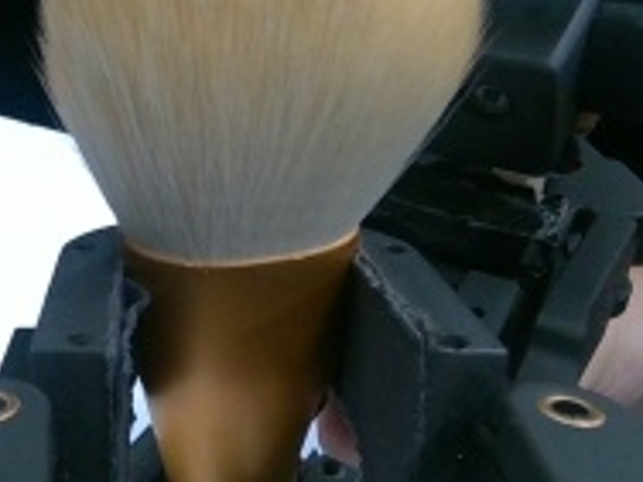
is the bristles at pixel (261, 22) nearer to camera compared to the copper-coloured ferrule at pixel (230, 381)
Yep
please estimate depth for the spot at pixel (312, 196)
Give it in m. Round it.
0.07 m
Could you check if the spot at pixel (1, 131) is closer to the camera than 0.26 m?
Nope
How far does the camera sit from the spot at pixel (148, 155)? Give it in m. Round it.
0.07 m
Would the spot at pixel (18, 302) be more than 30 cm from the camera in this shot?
Yep
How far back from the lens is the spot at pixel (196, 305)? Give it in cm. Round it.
8 cm
